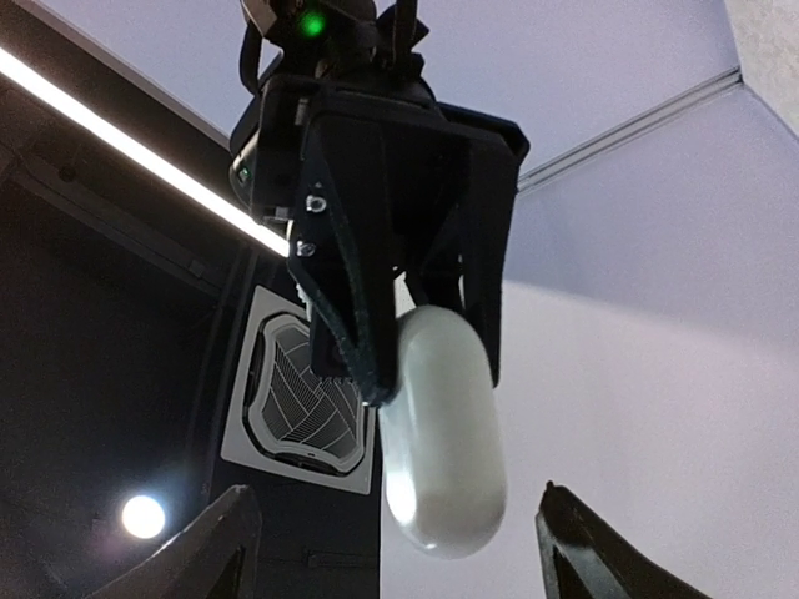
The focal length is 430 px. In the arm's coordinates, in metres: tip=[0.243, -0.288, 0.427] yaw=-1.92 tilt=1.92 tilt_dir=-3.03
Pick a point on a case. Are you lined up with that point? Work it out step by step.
Case: pixel (445, 423)
Where the gripper would land if lowered straight down: (423, 512)
Gap right in the image ≈ -0.005 m (measured parallel to the ground, though from here the point appears right of the landing spot)
Gap up in the image ≈ -0.020 m (measured parallel to the ground, though from here the point appears above the landing spot)
Image right, in the arm's axes = (cos(yaw), sin(yaw)) = (cos(-1.92), sin(-1.92)) = (-0.342, -0.940)
Image up, in the arm's axes = (-sin(yaw), cos(yaw)) = (0.940, -0.342)
Move = gap right × image right + gap up × image up = -0.005 × (-0.342, -0.940) + (-0.020) × (0.940, -0.342) = (-0.017, 0.012) m
Target = tip + move = (0.243, -0.288) + (-0.017, 0.012) = (0.226, -0.276) m
Length of the move = √((-0.017)² + 0.012²) = 0.021 m
Lined up (within 0.02 m)? 0.021 ≥ 0.02, so no
